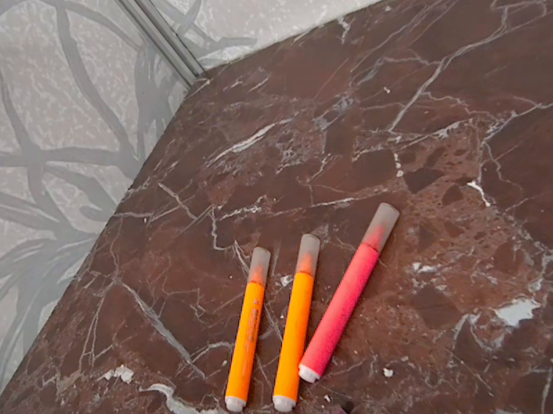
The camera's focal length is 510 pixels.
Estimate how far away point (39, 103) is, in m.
0.730
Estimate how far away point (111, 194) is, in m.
0.799
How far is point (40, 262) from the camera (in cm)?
72.6
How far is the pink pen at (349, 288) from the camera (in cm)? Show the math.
Actual size ≈ 13.4 cm
Edge pixels: (305, 380), (389, 205)
Size in pixels = sqrt((389 - 305)^2 + (380 - 205)^2) = 194 px
Depth = focal length * actual size / size in pixels = 510 * 13.4 / 194 = 35.2 cm
